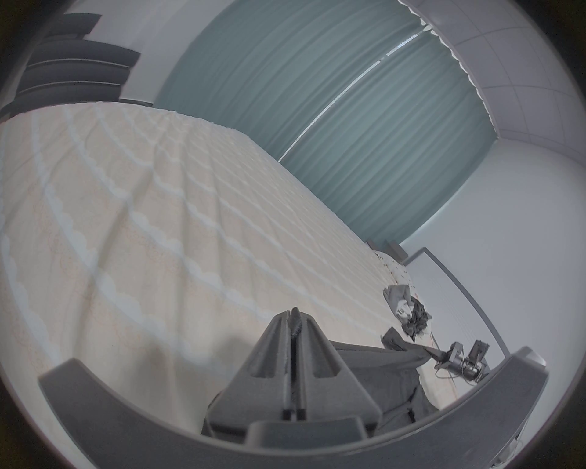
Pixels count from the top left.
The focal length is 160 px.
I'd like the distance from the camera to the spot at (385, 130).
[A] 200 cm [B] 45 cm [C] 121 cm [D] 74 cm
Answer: C
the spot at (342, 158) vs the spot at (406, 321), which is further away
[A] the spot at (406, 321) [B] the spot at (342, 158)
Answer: B
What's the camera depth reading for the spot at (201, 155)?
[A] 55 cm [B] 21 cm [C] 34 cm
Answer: C
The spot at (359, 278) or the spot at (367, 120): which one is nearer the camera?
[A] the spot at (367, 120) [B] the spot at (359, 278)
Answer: B
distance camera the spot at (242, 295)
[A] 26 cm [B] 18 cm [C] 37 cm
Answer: B
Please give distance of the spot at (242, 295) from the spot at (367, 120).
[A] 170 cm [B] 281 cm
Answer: A
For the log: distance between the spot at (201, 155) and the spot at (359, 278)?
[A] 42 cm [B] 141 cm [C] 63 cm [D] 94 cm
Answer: C
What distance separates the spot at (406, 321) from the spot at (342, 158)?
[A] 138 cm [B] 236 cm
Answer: A
